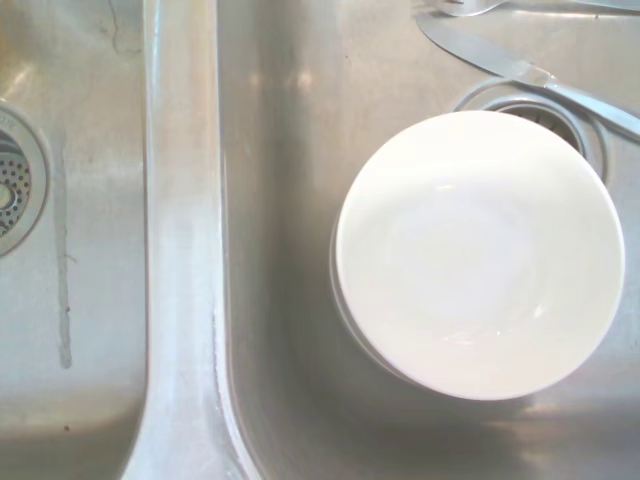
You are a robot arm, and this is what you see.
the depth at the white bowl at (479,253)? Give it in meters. 0.336 metres
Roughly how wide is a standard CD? About 12 centimetres
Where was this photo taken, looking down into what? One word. Sink
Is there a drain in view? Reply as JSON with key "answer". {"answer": "yes"}
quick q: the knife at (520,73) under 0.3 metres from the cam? Nope
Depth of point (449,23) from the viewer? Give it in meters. 0.439 metres
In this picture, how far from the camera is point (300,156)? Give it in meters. 0.427 metres
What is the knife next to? The knife is next to the drain, near the white dishes.
